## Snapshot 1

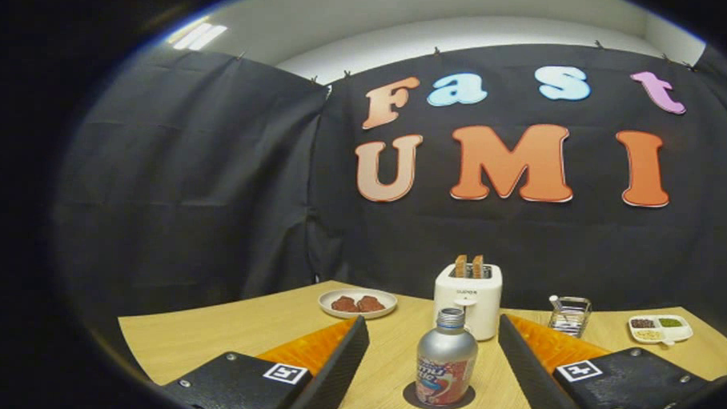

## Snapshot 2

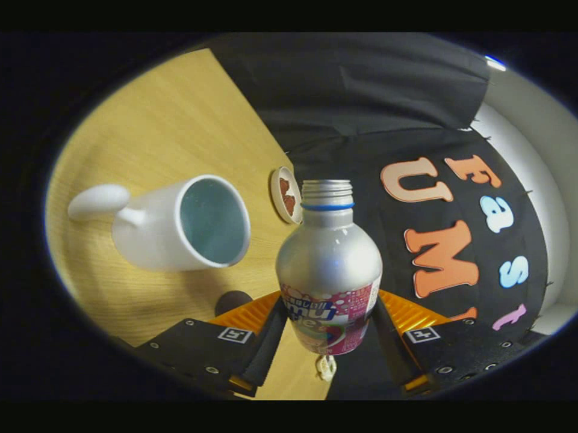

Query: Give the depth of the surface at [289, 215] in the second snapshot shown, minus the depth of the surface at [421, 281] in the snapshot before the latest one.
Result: -14.6 inches
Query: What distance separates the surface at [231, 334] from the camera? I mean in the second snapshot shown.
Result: about 2.9 inches
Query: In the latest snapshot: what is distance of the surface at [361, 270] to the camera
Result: about 3.6 inches
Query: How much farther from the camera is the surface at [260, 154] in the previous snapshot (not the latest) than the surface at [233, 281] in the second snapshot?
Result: 31.1 inches
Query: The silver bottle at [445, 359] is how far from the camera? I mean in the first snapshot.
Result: about 9.3 inches
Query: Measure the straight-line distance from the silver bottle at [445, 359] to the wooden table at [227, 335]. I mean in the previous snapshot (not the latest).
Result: about 19.6 inches
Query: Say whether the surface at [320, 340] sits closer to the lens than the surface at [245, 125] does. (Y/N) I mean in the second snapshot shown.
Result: Y
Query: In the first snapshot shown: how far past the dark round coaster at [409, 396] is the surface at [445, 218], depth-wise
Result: about 23.7 inches
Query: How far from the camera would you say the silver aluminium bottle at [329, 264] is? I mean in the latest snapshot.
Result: about 3.6 inches
